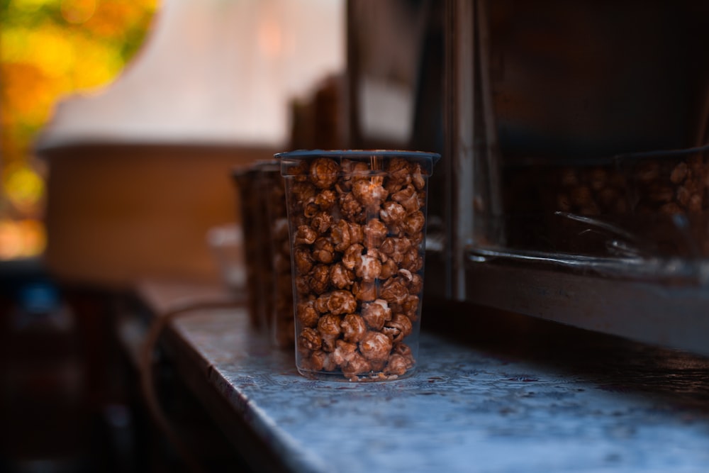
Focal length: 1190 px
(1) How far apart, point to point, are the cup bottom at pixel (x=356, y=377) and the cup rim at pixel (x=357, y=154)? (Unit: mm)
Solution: That's roughly 132 mm.
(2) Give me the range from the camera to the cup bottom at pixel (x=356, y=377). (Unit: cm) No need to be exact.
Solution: The cup bottom at pixel (x=356, y=377) sits about 71 cm away.
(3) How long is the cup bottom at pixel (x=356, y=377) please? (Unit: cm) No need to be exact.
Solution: Approximately 7 cm.
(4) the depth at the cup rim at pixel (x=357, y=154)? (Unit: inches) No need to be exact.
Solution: Approximately 27 in.
